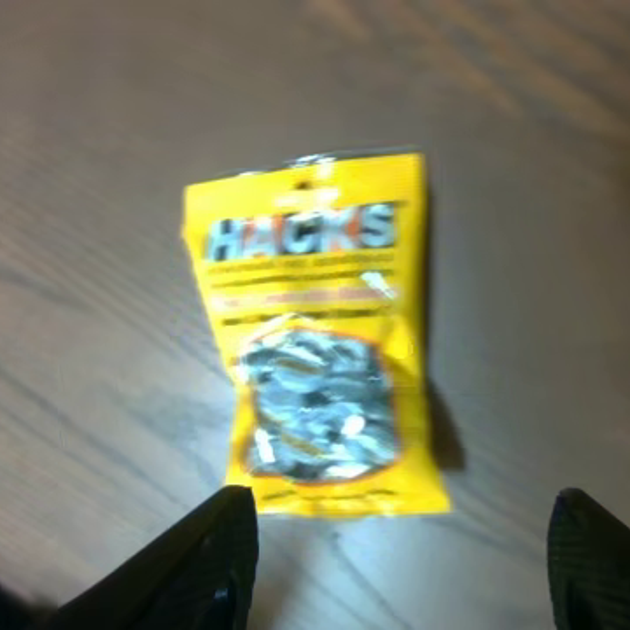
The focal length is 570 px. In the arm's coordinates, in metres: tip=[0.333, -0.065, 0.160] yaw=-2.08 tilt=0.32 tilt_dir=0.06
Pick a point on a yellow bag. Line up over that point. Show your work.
Yellow bag: pixel (301, 230)
Spot straight below the gripper: (461, 321)
Error right in the picture ≈ -0.071 m
Error up in the picture ≈ 0.041 m
Picture right, in the arm's axes = (cos(yaw), sin(yaw)) = (cos(-2.08), sin(-2.08)) = (-0.487, -0.873)
Picture up, in the arm's axes = (-sin(yaw), cos(yaw)) = (0.873, -0.487)
Move = error right * picture right + error up * picture up = -0.071 * (-0.487, -0.873) + 0.041 * (0.873, -0.487) = (0.070, 0.042) m
Goal = tip + move = (0.333, -0.065) + (0.070, 0.042) = (0.403, -0.023) m
Distance to move = sqrt(0.070^2 + 0.042^2) = 0.082 m
Lined up before moving (within 0.02 m)? 0.082 >= 0.02, so no
